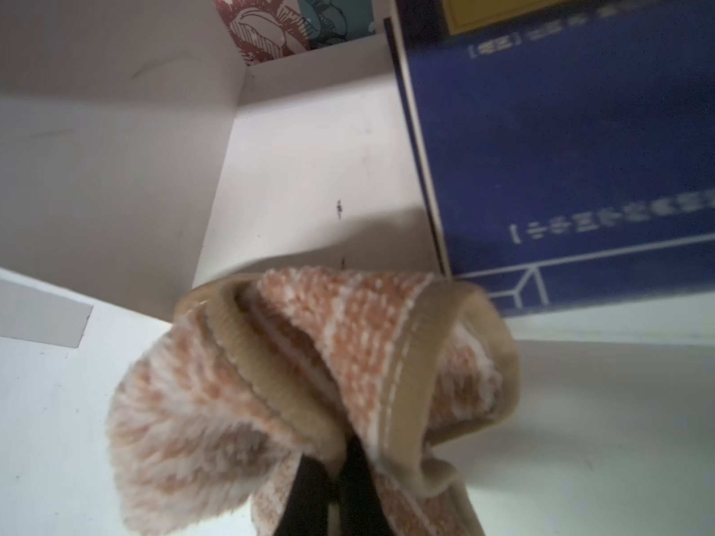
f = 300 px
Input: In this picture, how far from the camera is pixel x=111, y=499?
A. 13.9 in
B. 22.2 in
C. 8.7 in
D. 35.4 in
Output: C
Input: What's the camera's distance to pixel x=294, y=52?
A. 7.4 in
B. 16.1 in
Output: B
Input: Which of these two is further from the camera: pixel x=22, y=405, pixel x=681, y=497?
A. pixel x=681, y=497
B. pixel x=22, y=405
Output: B
